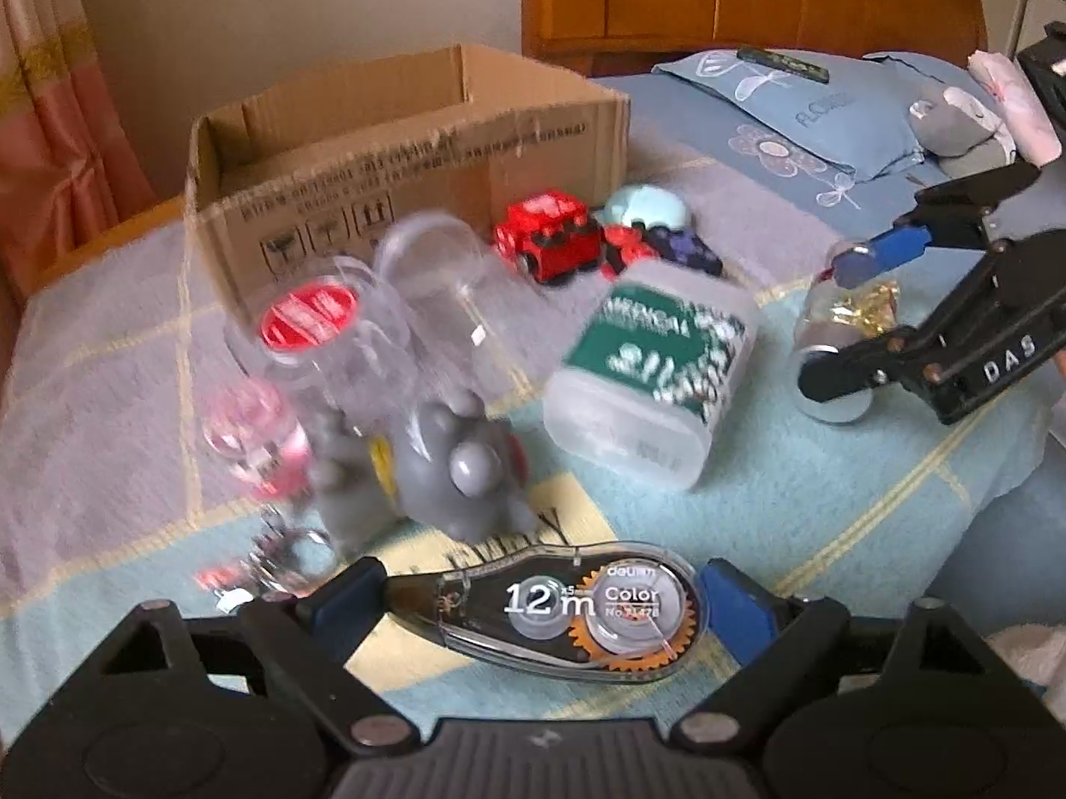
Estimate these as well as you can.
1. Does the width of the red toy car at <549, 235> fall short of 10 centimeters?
yes
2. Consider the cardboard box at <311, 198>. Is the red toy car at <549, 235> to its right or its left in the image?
right
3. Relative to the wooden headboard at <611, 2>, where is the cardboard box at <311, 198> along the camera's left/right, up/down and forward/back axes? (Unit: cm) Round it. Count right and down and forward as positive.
(-22, 61, -50)
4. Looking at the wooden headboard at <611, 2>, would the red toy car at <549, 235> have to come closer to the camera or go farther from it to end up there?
farther
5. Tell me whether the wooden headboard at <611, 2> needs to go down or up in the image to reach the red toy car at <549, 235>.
down
